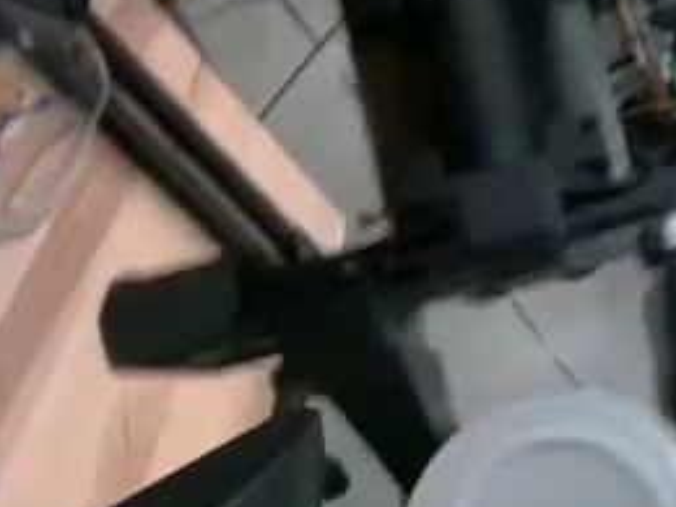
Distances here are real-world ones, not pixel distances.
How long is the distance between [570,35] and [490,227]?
0.166ft

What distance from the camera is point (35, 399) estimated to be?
532 mm

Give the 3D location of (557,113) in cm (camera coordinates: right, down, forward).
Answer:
(4.7, -3.0, 17.6)

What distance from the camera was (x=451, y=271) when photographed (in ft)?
0.593

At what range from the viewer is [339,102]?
321.5 centimetres

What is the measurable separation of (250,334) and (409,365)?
0.034 metres

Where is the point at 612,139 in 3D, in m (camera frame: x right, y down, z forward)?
(0.059, -0.025, 0.176)

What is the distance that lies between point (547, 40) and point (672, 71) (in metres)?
5.209

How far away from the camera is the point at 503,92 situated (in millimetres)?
177

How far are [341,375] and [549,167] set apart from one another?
0.061m

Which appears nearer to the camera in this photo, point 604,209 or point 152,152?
point 604,209

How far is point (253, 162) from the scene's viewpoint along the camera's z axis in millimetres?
813

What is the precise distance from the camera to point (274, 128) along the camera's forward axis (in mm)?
2713

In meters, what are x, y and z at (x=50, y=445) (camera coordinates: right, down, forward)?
(-0.165, 0.114, 0.526)

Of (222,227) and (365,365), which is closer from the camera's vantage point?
(365,365)

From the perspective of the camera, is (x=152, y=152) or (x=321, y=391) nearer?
(x=321, y=391)

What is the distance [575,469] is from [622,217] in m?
0.078

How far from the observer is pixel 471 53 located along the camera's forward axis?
0.588ft

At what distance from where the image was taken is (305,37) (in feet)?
10.296

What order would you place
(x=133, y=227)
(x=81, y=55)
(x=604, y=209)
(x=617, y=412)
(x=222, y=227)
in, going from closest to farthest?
(x=617, y=412) < (x=604, y=209) < (x=81, y=55) < (x=133, y=227) < (x=222, y=227)

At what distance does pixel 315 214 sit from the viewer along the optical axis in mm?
871

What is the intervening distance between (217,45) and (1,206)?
221.6 cm

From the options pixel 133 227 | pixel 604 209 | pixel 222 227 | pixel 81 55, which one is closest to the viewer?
pixel 604 209
